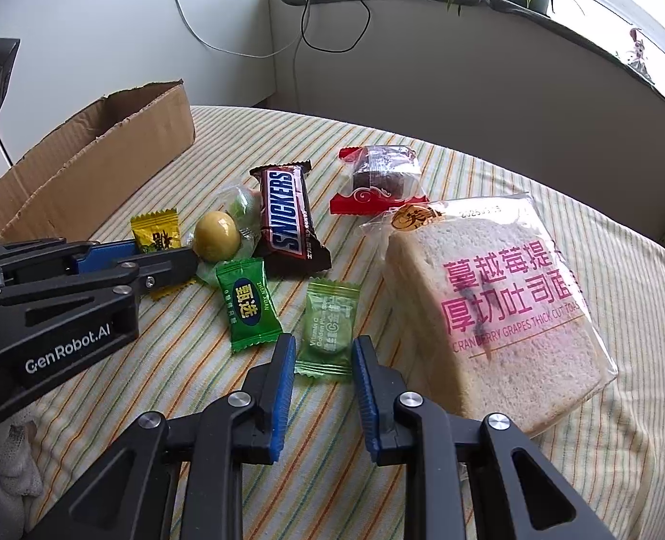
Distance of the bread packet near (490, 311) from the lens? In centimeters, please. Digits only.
9.6
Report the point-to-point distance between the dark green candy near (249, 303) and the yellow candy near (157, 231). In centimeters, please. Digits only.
6.1
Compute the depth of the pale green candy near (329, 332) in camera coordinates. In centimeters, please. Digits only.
12.5
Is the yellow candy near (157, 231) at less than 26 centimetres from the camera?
Yes.
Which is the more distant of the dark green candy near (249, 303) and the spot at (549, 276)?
dark green candy near (249, 303)
